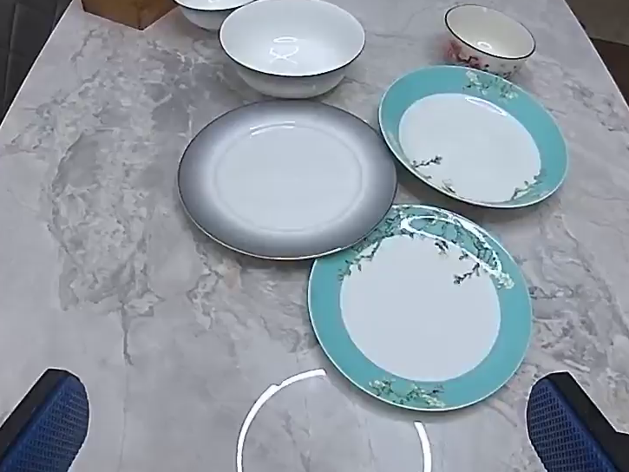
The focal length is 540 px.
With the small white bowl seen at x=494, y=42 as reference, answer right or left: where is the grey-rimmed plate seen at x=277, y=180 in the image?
left

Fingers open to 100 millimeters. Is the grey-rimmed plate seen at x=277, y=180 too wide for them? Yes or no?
yes

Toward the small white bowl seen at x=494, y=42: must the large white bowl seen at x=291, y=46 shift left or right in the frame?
right

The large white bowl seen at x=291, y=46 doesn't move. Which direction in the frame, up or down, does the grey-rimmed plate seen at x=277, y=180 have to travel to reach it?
up

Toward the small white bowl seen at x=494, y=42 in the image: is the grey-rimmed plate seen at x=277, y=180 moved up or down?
up

